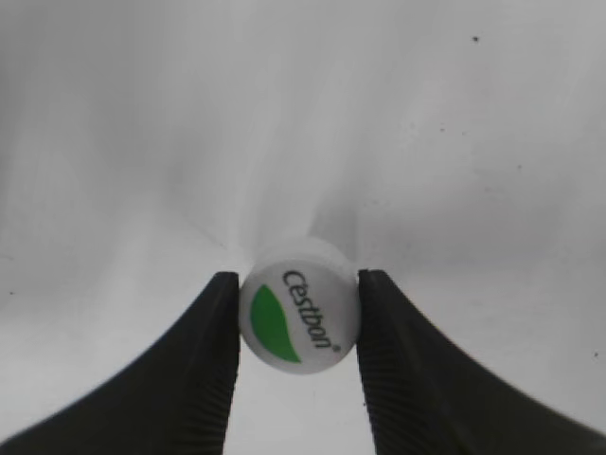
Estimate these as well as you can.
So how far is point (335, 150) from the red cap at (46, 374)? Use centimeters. I'd need a view that shows the red cap, and this one doesn't.
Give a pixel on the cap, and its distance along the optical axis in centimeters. (297, 319), 10.8 cm
